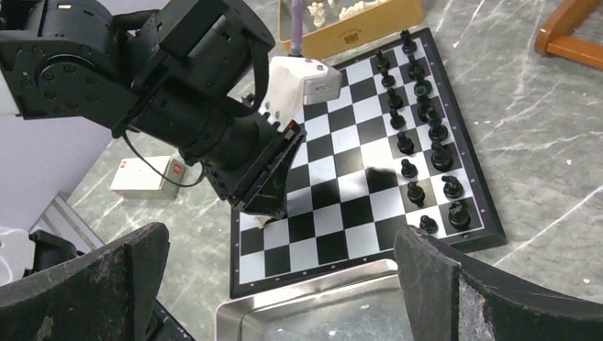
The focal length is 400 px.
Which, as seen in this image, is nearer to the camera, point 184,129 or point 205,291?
point 184,129

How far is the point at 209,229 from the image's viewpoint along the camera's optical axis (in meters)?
0.514

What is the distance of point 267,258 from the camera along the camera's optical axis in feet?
1.427

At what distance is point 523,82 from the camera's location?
16.46 inches

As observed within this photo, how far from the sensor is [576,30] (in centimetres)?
41.7

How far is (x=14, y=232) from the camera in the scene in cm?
40.1

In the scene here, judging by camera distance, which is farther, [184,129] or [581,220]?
[581,220]

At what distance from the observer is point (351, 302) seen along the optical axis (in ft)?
1.262

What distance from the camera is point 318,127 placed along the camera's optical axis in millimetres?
493

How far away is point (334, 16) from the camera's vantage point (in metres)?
0.602

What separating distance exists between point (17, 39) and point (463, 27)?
45.4cm

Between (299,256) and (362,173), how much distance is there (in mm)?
111

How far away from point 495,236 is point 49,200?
72.6 cm

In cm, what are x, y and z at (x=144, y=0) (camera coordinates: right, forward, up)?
(-28.0, 71.3, 30.3)

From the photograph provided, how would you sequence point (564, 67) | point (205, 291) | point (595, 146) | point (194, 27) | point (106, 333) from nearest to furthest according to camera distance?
point (106, 333) → point (194, 27) → point (595, 146) → point (564, 67) → point (205, 291)

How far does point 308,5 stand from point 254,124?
334mm

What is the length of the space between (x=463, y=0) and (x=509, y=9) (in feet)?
0.197

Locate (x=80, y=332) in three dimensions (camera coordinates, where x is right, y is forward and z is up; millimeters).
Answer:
(-51, 89, -37)

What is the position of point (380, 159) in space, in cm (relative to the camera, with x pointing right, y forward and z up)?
(8.5, 43.1, 1.2)

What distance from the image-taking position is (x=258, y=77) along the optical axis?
0.301 m

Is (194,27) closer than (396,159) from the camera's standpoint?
Yes

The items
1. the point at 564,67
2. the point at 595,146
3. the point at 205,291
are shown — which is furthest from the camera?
the point at 205,291

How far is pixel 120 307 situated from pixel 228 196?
0.840 ft
